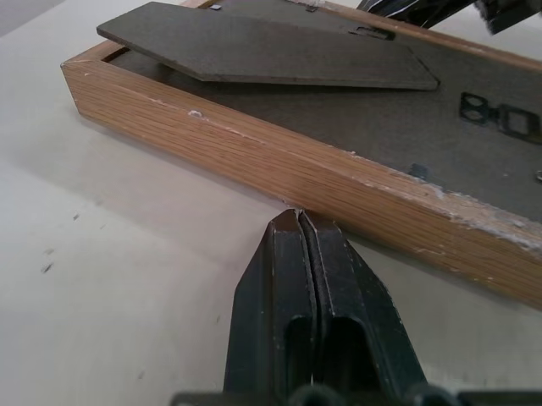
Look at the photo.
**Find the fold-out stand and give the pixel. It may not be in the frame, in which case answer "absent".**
column 263, row 51

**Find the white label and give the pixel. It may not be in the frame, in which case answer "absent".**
absent

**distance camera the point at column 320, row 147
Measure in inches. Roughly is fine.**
4 in

